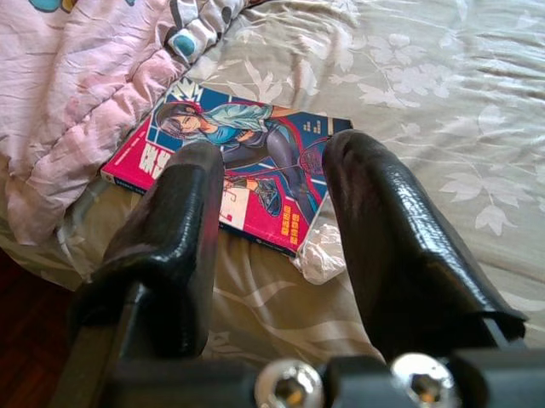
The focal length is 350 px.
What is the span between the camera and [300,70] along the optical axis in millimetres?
443

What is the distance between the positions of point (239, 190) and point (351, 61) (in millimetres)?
258

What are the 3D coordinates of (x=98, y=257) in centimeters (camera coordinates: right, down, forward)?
(-17.3, 5.6, 34.6)

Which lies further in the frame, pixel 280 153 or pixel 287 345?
pixel 280 153

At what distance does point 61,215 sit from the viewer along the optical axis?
34.0cm

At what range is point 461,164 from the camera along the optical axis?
0.347 m

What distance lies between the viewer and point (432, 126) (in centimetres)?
38.0

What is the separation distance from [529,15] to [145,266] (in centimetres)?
66.3

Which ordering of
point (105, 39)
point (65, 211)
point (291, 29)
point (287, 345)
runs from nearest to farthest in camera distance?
1. point (287, 345)
2. point (65, 211)
3. point (105, 39)
4. point (291, 29)

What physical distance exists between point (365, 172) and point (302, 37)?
471mm

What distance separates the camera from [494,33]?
0.481 meters

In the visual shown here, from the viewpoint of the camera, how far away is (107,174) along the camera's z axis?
34.1 cm

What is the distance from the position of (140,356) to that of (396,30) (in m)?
0.552

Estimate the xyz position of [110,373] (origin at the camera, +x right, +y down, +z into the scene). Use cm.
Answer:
(-2.5, 2.6, 5.3)

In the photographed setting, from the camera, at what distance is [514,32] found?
48.0cm

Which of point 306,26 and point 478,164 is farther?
point 306,26

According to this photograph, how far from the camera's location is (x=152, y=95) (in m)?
0.406

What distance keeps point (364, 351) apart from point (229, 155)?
217 millimetres

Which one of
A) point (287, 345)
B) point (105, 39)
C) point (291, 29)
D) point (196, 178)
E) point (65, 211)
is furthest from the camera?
point (291, 29)

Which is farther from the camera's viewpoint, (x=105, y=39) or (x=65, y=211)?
(x=105, y=39)

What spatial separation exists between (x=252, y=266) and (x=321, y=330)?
0.254 ft

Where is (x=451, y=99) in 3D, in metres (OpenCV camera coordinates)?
(0.217, -0.122, 0.404)

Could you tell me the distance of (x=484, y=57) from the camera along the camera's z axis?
45.0 centimetres
